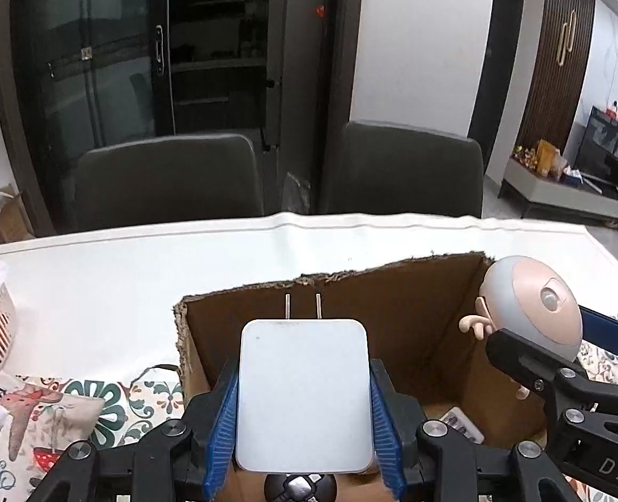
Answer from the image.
Quick one: point <289, 422> or point <217, 373>, which is farther out from the camera?
point <217, 373>

Out of point <39, 353> and point <452, 104>, which is closer in?
point <39, 353>

For this image, is point <550, 376> less than 70 millimetres away from the camera?
no

